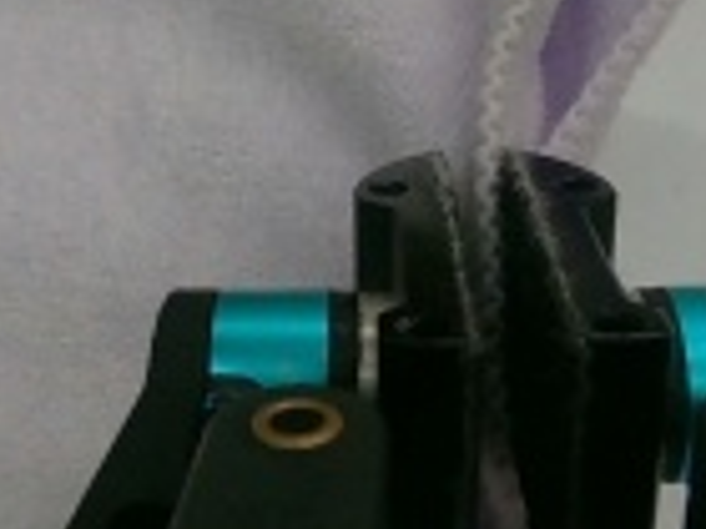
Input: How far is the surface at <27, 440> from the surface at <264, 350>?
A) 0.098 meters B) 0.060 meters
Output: A
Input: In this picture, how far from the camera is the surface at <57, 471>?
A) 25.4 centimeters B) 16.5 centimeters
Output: B
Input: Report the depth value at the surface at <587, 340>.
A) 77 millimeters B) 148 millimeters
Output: A
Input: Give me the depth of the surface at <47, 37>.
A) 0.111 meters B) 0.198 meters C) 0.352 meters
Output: B
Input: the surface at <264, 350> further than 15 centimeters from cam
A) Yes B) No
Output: B
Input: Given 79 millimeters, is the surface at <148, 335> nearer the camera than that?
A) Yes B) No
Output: B
